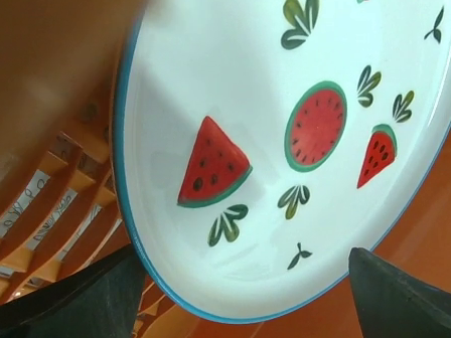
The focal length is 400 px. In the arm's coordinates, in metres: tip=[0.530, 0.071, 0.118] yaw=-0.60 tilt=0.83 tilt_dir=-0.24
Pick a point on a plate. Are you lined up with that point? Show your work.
Plate: at (290, 83)
Spot straight below the gripper: (215, 228)
Gap right in the picture ≈ 0.041 m
Gap up in the picture ≈ 0.048 m
Picture right, in the arm's axes = (cos(yaw), sin(yaw)) = (cos(-0.60), sin(-0.60)) = (0.825, -0.565)
Picture up, in the arm's axes = (-sin(yaw), cos(yaw)) = (0.565, 0.825)
Move = gap right * picture right + gap up * picture up = 0.041 * (0.825, -0.565) + 0.048 * (0.565, 0.825) = (0.061, 0.016) m
Goal = tip + move = (0.530, 0.071) + (0.061, 0.016) = (0.591, 0.087) m
Length of the move = sqrt(0.061^2 + 0.016^2) = 0.063 m
Lined up (within 0.02 m)? 0.063 >= 0.02, so no
